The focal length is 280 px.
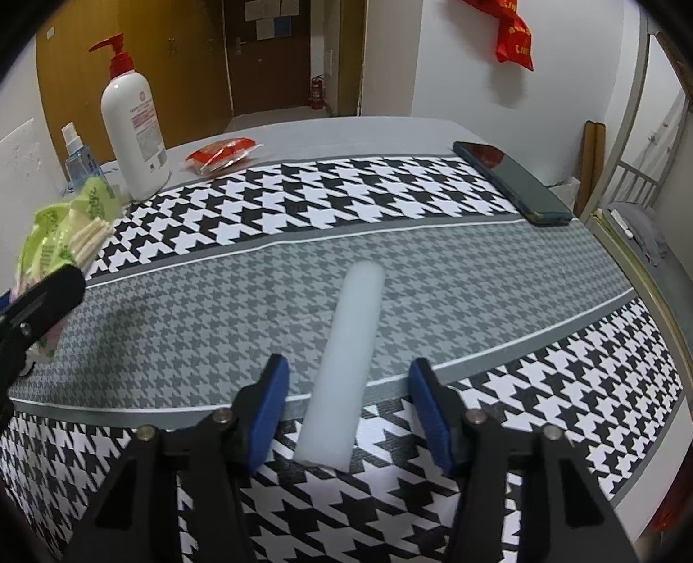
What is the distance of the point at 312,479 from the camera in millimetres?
92

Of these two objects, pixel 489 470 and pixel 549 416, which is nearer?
pixel 489 470

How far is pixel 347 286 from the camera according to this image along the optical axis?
14.7cm

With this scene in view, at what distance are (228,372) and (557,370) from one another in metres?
0.184

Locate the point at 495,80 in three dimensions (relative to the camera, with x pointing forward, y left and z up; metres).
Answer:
(0.928, -0.715, 0.986)

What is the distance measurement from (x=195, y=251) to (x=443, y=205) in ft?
0.662

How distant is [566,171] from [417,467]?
220.5 centimetres

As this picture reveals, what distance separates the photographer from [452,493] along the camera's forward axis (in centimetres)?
8.6

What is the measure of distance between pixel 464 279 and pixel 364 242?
0.232ft

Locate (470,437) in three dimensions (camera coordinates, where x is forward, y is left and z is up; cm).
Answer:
(6.3, -3.5, -4.4)

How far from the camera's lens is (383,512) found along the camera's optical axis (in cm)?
8.2

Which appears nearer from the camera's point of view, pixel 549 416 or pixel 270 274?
pixel 549 416

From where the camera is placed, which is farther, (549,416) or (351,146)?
(351,146)

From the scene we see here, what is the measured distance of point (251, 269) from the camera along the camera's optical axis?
168mm

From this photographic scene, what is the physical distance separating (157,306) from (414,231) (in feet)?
0.608

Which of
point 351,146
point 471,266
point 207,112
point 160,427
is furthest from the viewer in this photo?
point 207,112

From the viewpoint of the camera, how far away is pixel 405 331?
0.141 metres

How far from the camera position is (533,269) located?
0.575 ft

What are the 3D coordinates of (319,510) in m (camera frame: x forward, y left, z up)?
(0.083, 0.011, -0.093)

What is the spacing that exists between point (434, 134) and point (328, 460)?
1.343 ft

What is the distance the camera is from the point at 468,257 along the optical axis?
0.588 ft

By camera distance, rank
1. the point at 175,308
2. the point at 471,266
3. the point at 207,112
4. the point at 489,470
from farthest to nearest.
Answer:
the point at 207,112, the point at 471,266, the point at 175,308, the point at 489,470

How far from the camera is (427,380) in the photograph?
0.309ft
